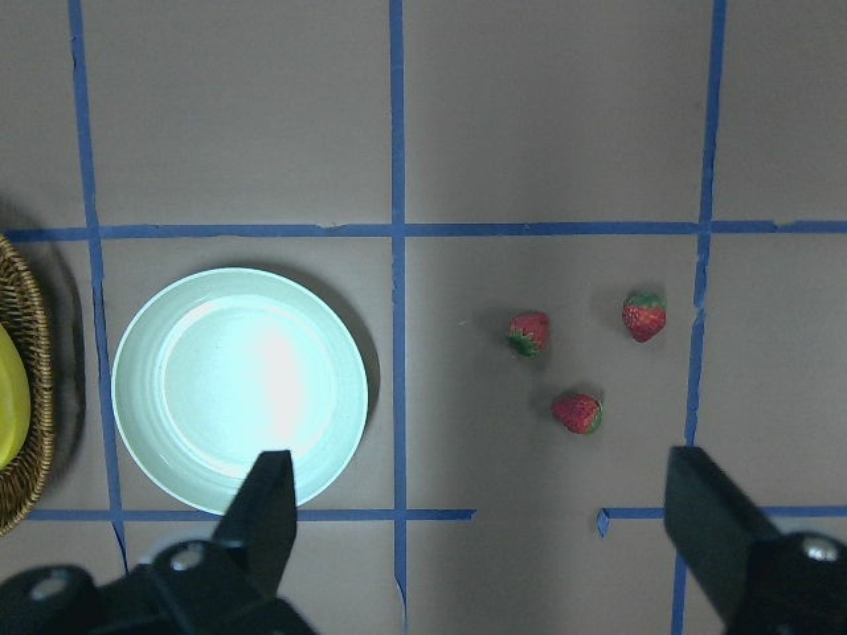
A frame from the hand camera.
Would shifting the gripper to the left, as the camera sees it, shrink its sideways misalignment with the strawberry located at <645, 310>? Return JSON.
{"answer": "no"}
Were the strawberry located at <645, 310> dragged directly toward the gripper, would it drift left or right in this view? Return JSON.
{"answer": "left"}
